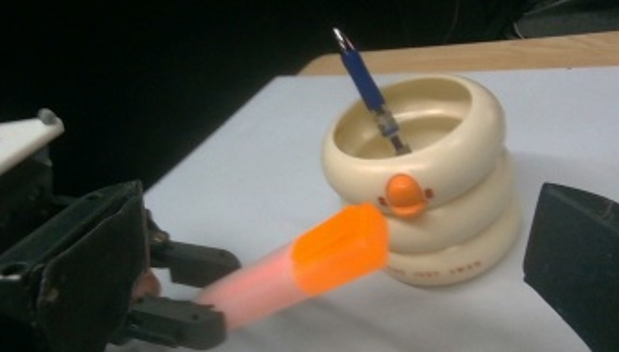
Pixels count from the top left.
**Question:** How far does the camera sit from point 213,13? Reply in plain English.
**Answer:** The z-distance from the camera to point 213,13 is 1.13 metres.

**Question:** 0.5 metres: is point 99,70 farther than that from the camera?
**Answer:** yes

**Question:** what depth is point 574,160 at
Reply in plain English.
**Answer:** From the viewpoint of this photo, point 574,160 is 0.28 metres away.

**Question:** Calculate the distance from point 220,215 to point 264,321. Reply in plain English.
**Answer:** Point 264,321 lies at a distance from point 220,215 of about 0.15 metres.

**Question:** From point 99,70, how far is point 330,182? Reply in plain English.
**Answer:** Measured in 3D, the distance from point 99,70 to point 330,182 is 0.90 metres.

